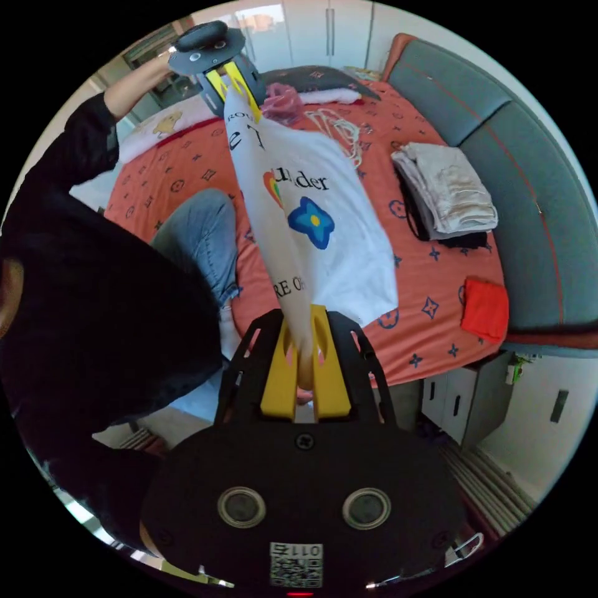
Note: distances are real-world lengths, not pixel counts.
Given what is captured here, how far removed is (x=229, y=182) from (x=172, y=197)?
290 mm

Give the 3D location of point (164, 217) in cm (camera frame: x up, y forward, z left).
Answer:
(37.7, 57.4, 59.2)

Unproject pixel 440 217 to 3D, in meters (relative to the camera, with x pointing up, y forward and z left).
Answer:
(0.280, 0.412, -0.455)

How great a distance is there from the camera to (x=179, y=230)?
0.442m

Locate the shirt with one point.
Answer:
(324, 242)

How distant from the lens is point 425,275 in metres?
0.527

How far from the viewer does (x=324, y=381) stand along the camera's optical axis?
6.9 centimetres

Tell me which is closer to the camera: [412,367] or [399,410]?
[412,367]

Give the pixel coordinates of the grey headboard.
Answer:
(523, 187)

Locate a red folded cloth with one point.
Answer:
[483, 308]

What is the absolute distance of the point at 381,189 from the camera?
0.547 m

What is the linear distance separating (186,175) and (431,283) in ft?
3.725

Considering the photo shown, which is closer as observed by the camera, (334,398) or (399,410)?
(334,398)

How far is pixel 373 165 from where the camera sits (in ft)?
1.799

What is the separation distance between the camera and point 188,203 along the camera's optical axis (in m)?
0.439

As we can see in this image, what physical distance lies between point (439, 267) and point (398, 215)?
248mm

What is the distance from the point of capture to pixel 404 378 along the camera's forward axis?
51.0cm

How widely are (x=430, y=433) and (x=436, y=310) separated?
3.674ft

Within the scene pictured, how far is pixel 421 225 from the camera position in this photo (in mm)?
511

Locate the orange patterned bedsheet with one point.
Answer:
(423,348)

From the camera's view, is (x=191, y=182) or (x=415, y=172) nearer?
(x=415, y=172)
